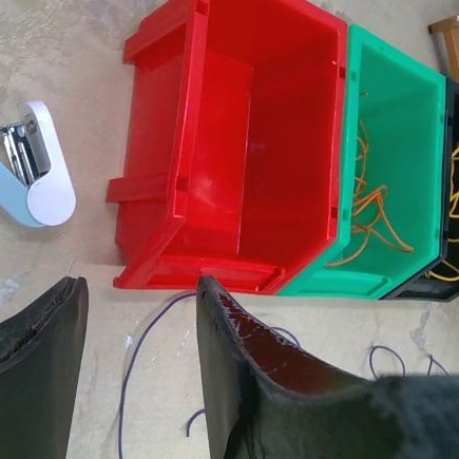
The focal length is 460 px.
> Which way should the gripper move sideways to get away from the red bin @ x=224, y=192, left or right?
left
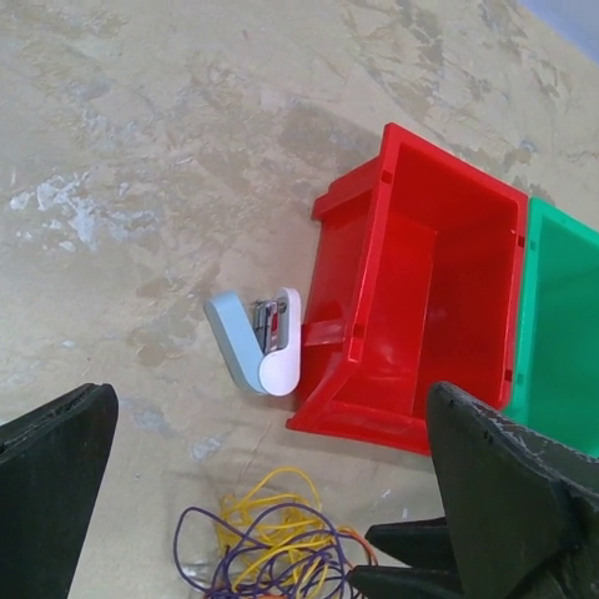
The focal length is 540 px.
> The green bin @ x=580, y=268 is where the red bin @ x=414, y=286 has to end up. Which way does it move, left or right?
right
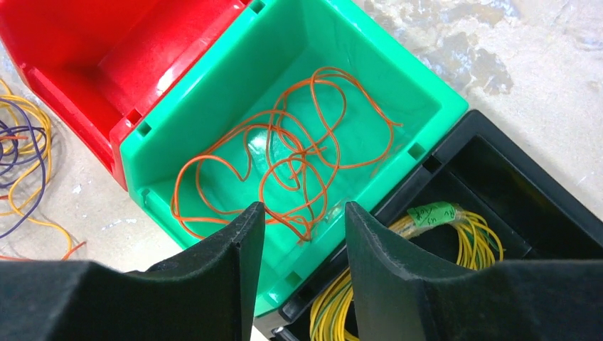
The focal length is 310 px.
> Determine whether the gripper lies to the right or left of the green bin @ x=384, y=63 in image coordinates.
left
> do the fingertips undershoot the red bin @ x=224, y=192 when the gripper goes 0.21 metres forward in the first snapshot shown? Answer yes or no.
no
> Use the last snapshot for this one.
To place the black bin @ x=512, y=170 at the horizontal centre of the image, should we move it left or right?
left
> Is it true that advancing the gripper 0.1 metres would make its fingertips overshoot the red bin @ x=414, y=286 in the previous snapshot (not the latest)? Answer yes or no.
no
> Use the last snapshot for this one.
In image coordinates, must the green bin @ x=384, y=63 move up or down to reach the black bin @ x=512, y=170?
down
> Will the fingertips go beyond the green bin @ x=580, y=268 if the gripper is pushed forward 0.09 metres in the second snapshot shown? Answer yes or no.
no
